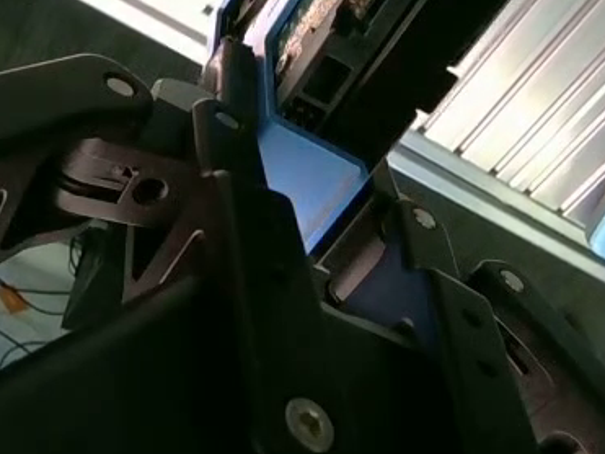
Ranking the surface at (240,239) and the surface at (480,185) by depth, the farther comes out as the surface at (480,185).
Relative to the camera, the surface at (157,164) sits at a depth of 0.109 metres.
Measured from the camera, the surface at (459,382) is 0.091 metres away.
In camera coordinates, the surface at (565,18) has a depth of 0.482 metres.
